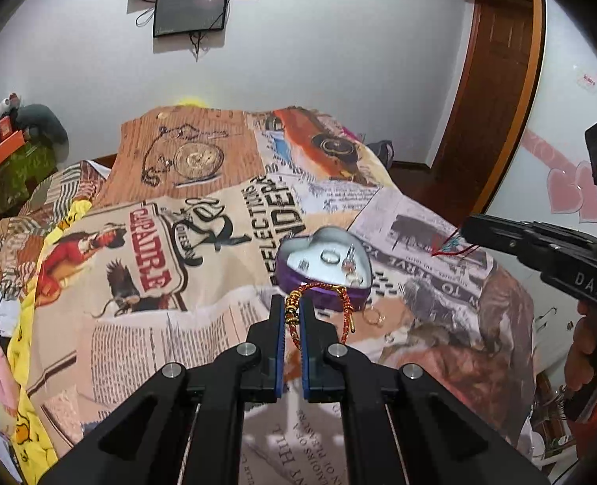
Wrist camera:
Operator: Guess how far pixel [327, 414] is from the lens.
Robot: 14.1 centimeters
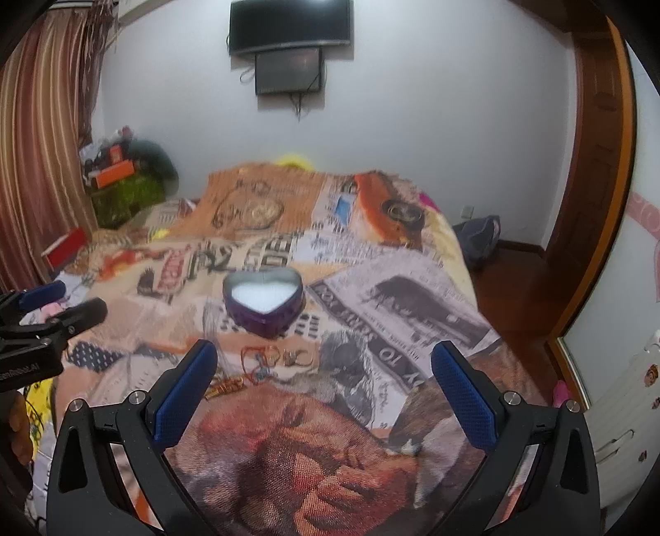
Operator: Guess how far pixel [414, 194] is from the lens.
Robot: 79.1 centimeters
